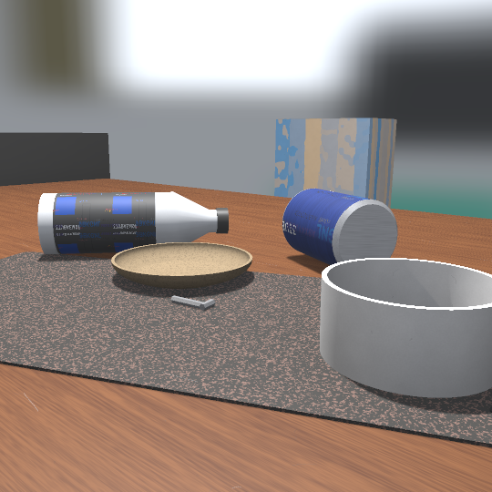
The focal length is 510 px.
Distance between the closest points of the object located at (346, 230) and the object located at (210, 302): 5.2 inches
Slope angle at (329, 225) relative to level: 70 deg
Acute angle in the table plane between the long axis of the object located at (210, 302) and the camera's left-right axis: 32 deg
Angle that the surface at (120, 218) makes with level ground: 72 deg
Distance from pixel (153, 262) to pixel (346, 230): 7.8 inches
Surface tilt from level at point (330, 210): 48 deg
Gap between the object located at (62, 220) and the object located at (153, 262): 0.4 inches
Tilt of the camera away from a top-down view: 77 deg
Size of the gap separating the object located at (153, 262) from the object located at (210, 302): 0.6 inches
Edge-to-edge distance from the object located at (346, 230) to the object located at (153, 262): 2.4 inches
